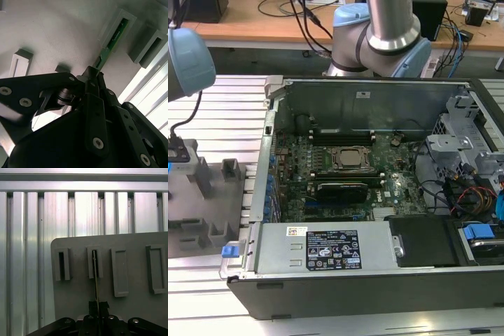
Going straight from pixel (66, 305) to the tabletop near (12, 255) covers 9.5 centimetres.
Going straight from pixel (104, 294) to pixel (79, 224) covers 9.5 centimetres.
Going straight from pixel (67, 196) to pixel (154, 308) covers 18.3 centimetres.
